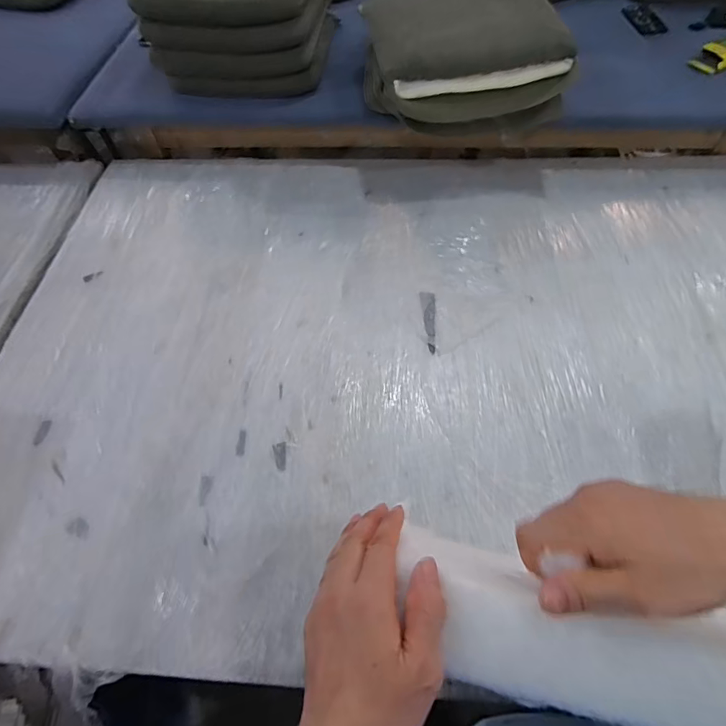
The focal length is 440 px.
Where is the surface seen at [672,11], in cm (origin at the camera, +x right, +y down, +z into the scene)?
(93.9, -107.1, 128.0)

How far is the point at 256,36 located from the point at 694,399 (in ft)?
4.12

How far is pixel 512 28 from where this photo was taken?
904mm

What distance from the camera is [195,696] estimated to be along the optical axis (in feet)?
3.83

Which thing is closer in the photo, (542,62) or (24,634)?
(24,634)

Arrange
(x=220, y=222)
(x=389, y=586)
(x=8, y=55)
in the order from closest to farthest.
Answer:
(x=389, y=586) < (x=220, y=222) < (x=8, y=55)

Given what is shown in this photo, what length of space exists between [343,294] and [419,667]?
0.79m

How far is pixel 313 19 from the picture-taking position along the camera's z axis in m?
1.08

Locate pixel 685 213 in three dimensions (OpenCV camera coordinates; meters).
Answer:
(0.799, -0.376, 1.089)

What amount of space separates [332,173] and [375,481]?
834 millimetres

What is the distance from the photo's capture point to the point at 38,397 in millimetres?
909

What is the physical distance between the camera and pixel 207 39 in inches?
40.39

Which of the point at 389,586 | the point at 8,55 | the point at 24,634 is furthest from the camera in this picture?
the point at 8,55

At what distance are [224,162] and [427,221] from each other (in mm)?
614

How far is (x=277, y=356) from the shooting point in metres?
0.94

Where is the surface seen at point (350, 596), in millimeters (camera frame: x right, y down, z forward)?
(-9, 160, 323)

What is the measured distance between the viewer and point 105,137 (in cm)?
212.9

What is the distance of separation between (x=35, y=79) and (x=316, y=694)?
7.077 ft

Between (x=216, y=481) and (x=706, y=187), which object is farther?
(x=706, y=187)

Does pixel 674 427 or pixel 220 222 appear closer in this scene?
pixel 674 427

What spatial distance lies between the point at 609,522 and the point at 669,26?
1.59 m

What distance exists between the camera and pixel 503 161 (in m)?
1.21

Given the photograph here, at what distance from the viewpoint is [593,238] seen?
41.56 inches
